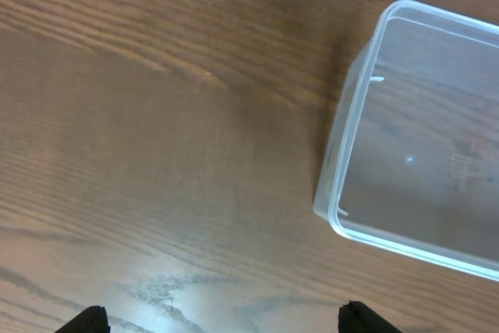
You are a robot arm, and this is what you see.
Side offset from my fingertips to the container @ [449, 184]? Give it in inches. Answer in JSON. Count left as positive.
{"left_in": -8.7}
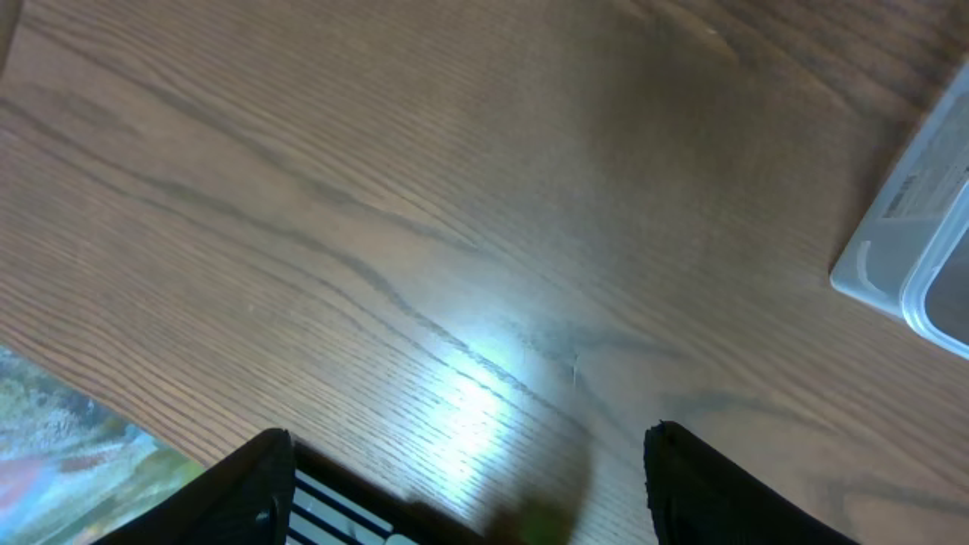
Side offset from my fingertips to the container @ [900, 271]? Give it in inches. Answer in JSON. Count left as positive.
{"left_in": -7.7}
